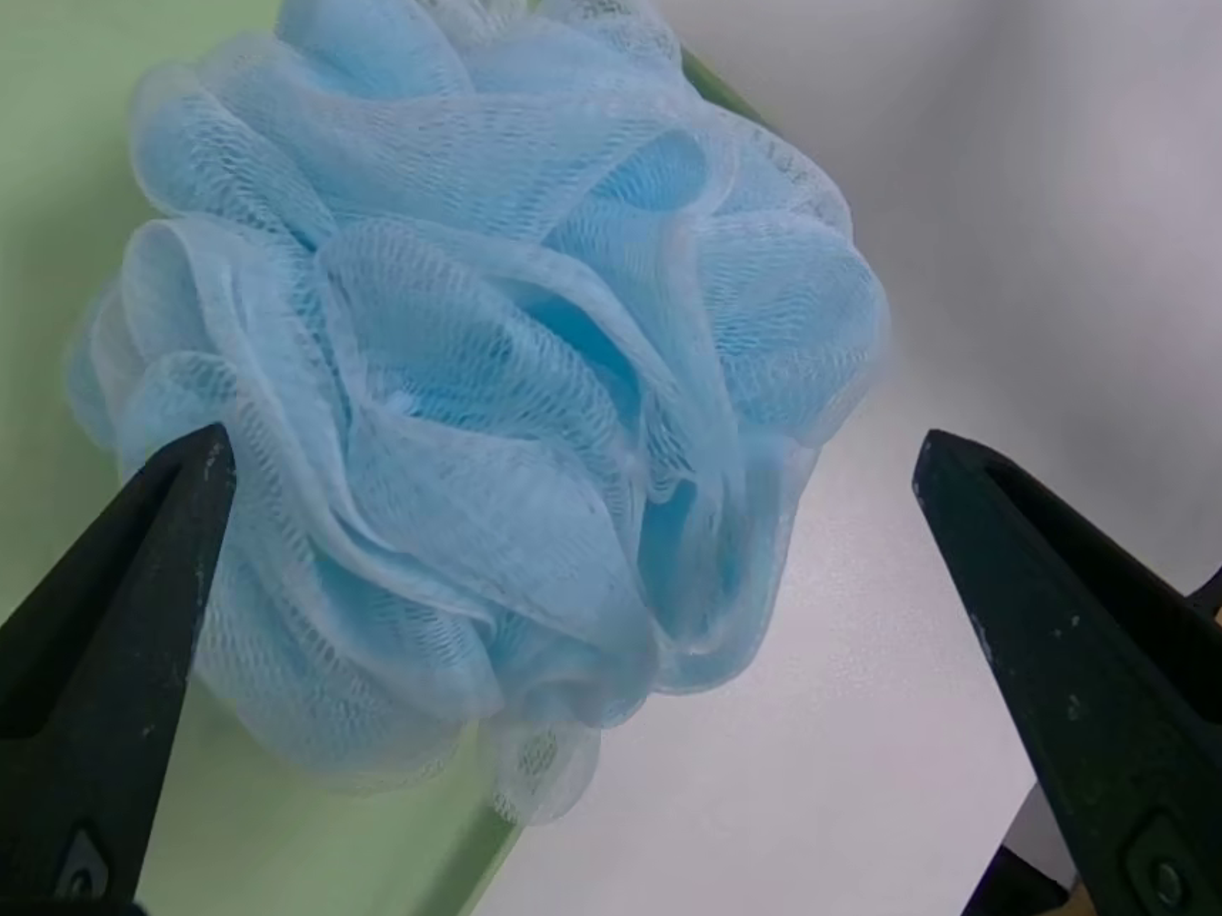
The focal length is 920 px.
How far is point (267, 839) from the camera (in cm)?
21.5
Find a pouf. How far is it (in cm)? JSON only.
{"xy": [483, 396], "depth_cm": 12.2}
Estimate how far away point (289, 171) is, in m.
0.127
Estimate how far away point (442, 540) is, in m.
0.120
